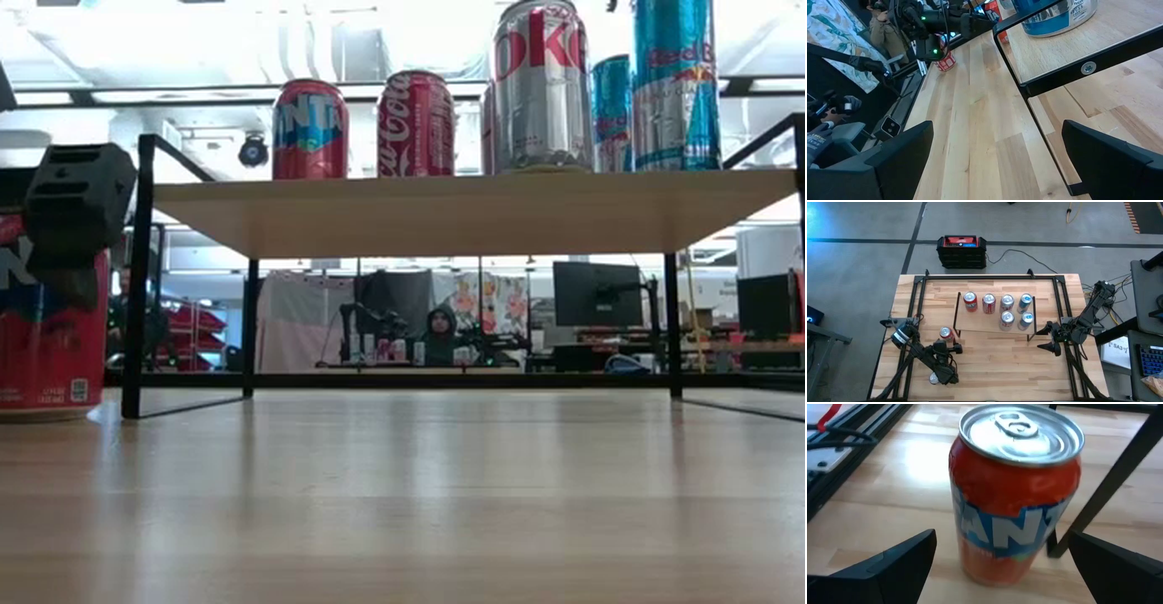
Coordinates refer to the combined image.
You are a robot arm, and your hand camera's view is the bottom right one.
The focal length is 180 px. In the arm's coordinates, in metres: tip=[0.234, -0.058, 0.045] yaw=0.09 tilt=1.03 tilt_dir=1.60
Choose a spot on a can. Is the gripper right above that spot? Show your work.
Can: pixel (1015, 492)
Going straight down, the gripper lands at: (1003, 537)
Error right in the image ~ -0.001 m
Error up in the image ~ -0.004 m
Image right, in the arm's axes = (cos(yaw), sin(yaw)) = (cos(0.09), sin(0.09)) = (0.996, 0.090)
Image up, in the arm's axes = (-sin(yaw), cos(yaw)) = (-0.090, 0.996)
Move = error right * image right + error up * image up = -0.001 * (0.996, 0.090) + (-0.004) * (-0.090, 0.996) = (-0.001, -0.004) m
Goal = tip + move = (0.234, -0.058) + (-0.001, -0.004) = (0.233, -0.062) m
Distance to move = sqrt((-0.001)**2 + (-0.004)**2) = 0.004 m
Lined up (within 0.02 m)? 0.004 < 0.02, so yes
